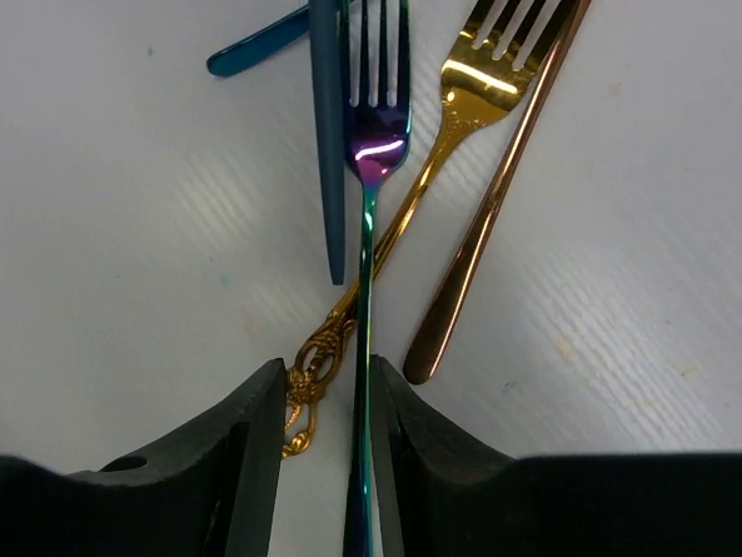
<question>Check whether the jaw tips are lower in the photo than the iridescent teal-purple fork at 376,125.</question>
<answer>Yes.</answer>
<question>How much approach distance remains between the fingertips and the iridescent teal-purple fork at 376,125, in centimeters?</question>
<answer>Roughly 6.1 centimeters.</answer>
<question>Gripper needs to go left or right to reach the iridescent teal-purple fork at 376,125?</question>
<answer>Right.</answer>
